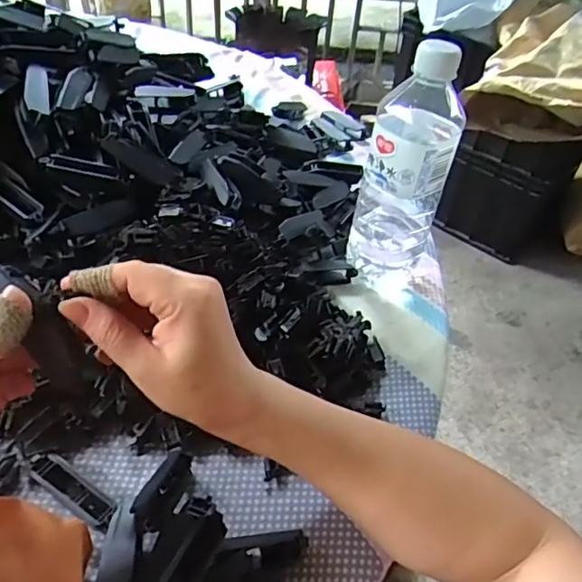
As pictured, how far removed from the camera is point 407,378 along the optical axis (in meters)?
0.45

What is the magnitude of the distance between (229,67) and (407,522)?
0.76 m

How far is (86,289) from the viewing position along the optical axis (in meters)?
0.29

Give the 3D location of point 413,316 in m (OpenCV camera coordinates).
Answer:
(0.110, 0.023, 0.497)

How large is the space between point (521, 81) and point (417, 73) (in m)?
1.12

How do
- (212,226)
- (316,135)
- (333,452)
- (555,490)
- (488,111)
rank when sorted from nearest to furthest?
(333,452), (212,226), (316,135), (555,490), (488,111)

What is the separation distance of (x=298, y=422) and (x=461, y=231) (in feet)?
6.21

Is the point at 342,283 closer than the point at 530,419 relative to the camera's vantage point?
Yes

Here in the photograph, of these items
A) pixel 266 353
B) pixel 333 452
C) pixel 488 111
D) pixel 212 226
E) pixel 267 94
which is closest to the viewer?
pixel 333 452

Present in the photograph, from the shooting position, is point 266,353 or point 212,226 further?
point 212,226

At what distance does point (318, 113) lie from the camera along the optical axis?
77.8 centimetres

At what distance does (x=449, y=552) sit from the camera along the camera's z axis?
314mm

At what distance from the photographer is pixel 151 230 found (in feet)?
1.40

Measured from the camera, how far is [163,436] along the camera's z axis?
1.250 feet

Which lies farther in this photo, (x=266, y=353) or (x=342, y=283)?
(x=342, y=283)

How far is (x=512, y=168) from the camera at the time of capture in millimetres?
1737

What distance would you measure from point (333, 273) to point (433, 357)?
12.0 centimetres

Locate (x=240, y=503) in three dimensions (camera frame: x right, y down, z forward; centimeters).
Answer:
(-3.3, 13.8, 36.1)

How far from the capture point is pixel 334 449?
0.32 m

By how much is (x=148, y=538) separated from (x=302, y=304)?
19.8 cm

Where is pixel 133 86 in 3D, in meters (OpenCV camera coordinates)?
(-0.157, -0.203, 0.552)

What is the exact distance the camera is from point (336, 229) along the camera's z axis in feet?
1.90

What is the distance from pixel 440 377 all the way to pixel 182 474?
22.8 centimetres
